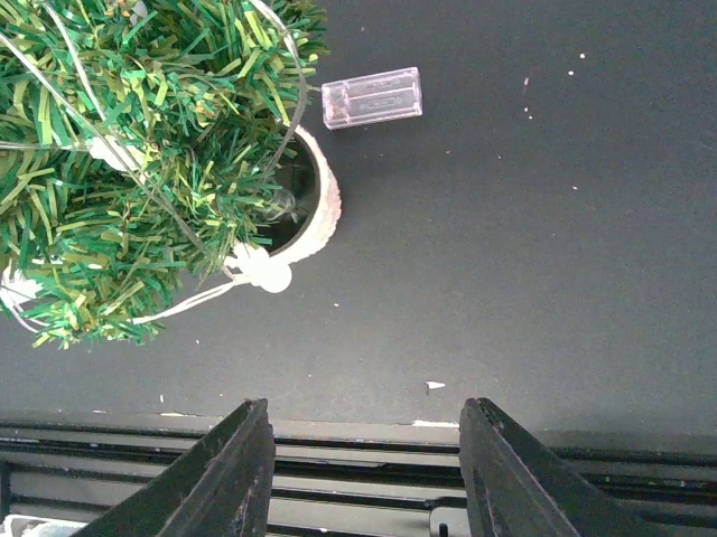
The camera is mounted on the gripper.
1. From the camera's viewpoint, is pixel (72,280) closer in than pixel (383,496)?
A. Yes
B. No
A
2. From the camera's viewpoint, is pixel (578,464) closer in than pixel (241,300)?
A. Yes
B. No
A
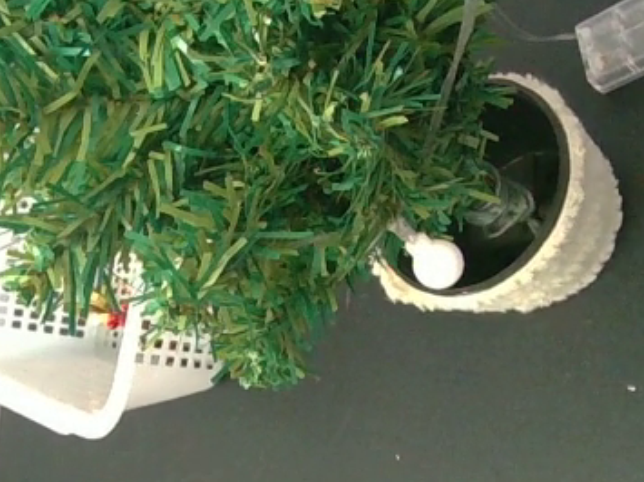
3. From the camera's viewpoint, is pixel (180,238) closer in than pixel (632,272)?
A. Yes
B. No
A
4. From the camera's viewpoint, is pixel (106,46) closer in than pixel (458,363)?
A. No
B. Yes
B
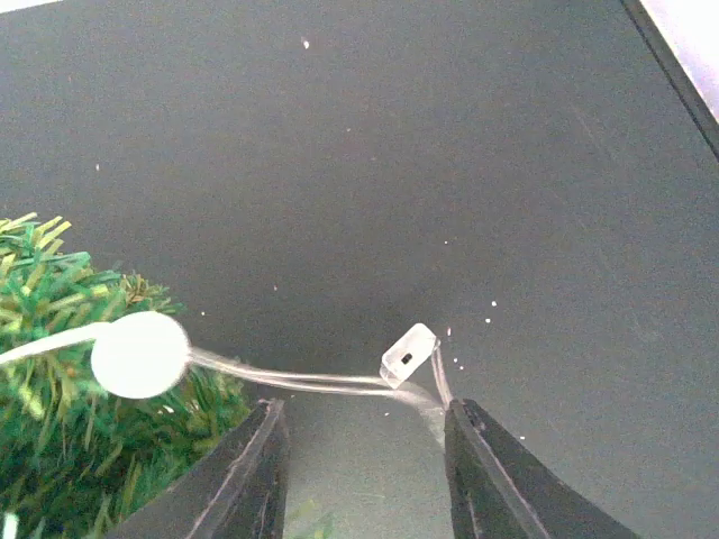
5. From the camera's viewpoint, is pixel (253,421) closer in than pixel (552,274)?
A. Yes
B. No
A
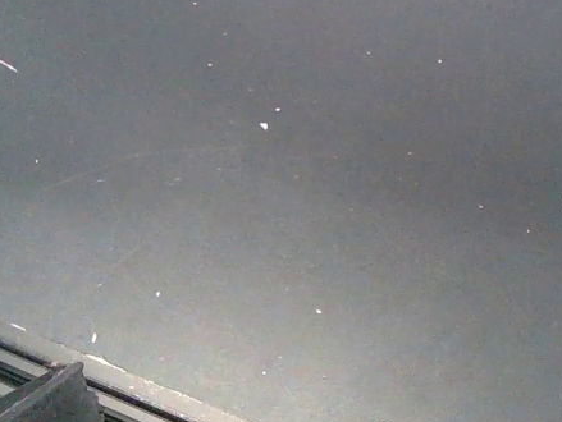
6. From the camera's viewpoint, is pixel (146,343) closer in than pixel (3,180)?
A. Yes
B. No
A
